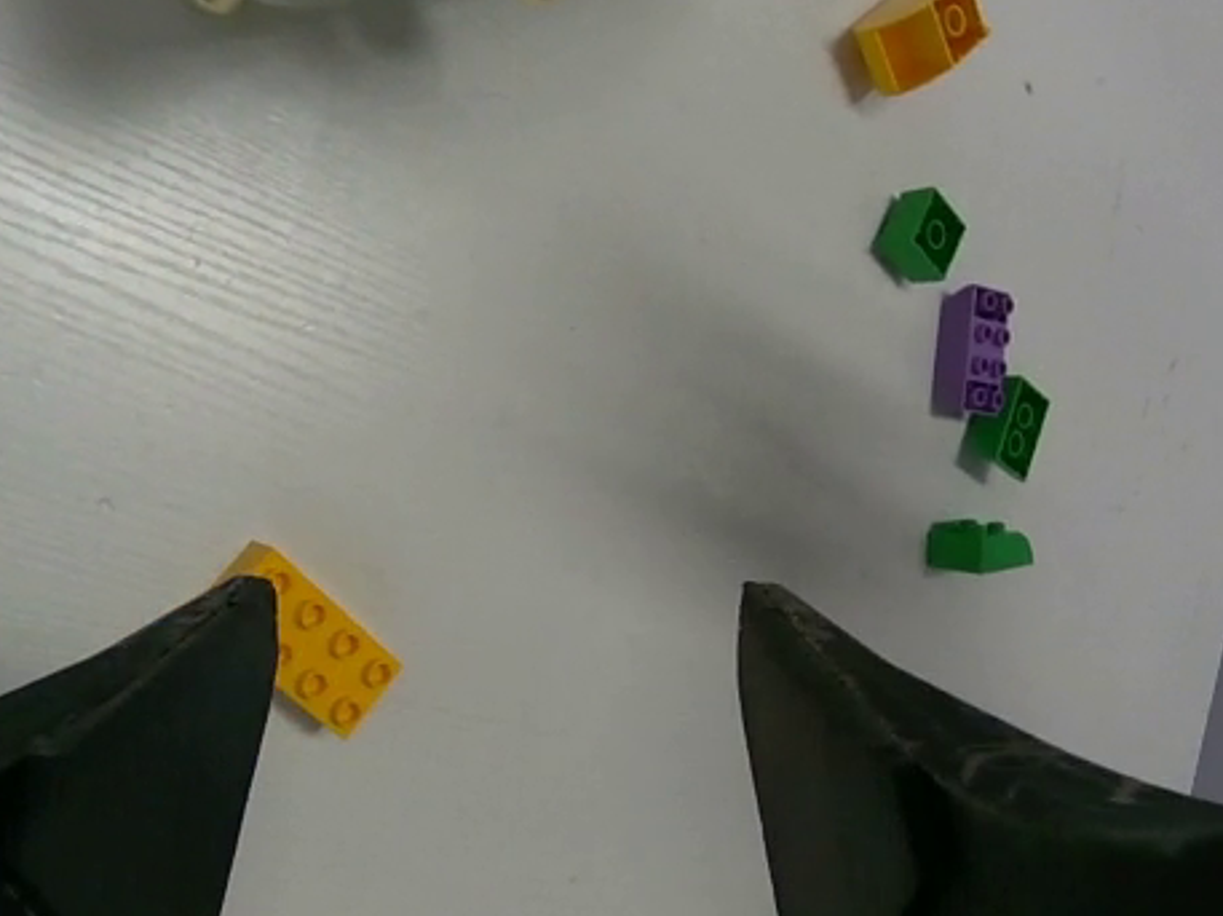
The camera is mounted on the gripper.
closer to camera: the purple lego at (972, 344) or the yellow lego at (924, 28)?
yellow lego

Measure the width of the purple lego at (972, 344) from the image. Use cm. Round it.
3

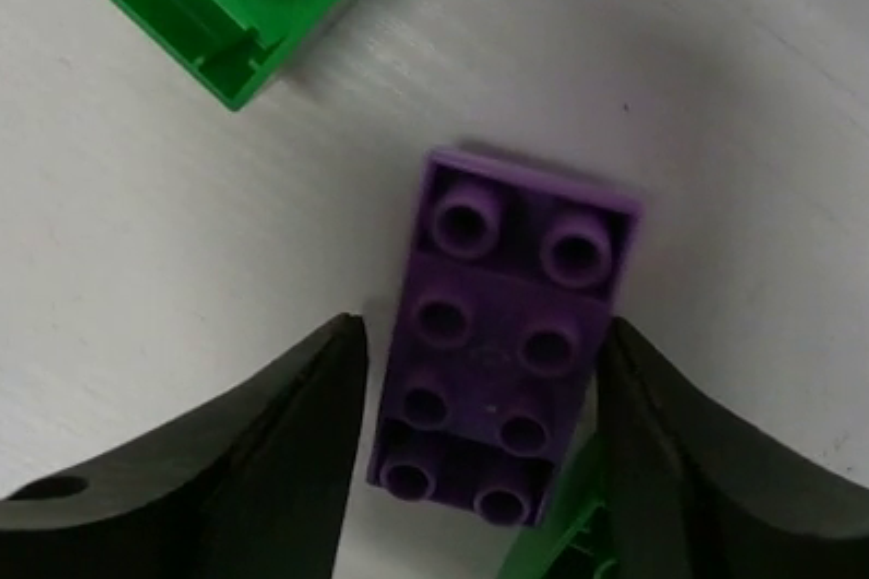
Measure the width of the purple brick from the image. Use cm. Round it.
3

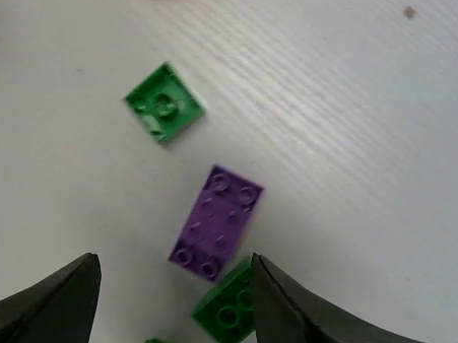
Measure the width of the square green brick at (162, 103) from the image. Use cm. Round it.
3

